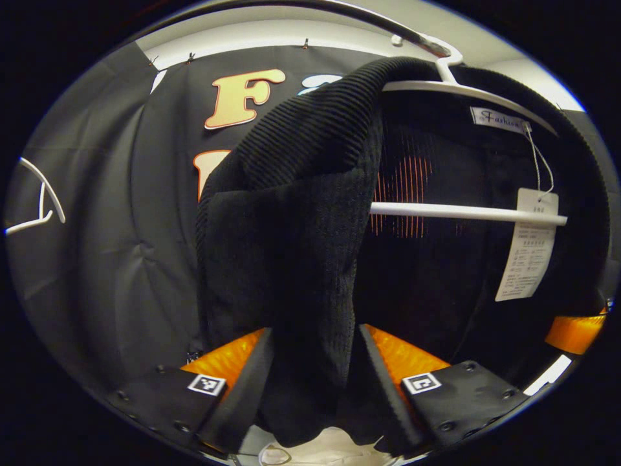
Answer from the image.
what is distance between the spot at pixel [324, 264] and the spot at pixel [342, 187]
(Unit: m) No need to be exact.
about 0.04 metres

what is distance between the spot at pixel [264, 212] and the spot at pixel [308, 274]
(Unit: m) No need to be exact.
about 0.05 metres

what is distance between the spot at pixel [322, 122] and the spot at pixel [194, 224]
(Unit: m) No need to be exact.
about 0.73 metres

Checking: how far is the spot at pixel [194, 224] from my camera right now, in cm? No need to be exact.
about 68 centimetres

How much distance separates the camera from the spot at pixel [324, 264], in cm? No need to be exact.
about 9 centimetres

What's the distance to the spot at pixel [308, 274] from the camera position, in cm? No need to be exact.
about 10 centimetres

